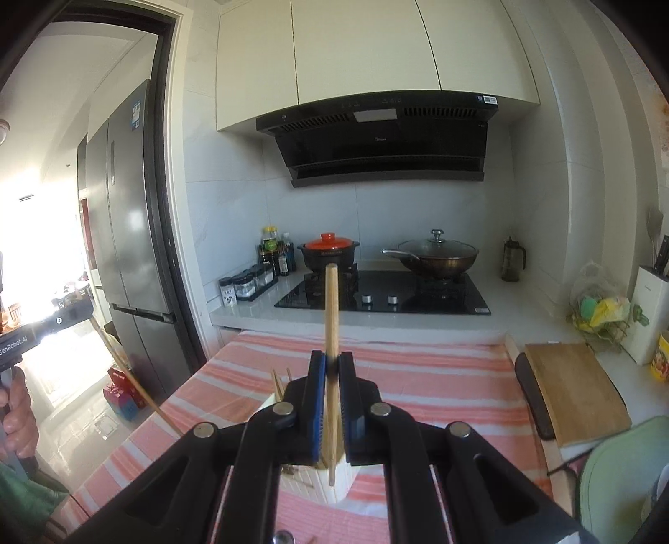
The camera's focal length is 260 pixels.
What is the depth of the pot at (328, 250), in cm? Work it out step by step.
Actual span ≈ 20.9 cm
Edge pixels: (303, 255), (356, 247)
Apparent span = √((356 − 303)² + (255 − 247)²) = 54 px
Distance from the camera = focal length × actual span / apparent span = 260 × 20.9 / 54 = 100.6 cm
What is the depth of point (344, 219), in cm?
122.8
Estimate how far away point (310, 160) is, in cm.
102.6
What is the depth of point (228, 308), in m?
0.944
